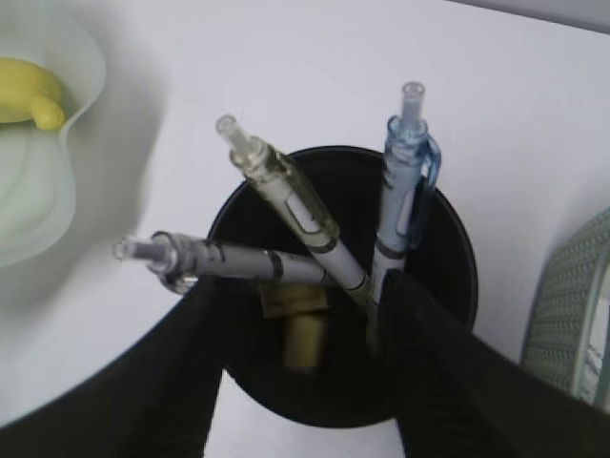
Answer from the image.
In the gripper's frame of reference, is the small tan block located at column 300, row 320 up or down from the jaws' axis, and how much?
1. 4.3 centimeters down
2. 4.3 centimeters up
1
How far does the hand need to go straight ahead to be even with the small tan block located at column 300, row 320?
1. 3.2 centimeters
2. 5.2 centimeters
2
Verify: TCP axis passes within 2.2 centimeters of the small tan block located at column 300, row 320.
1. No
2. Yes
1
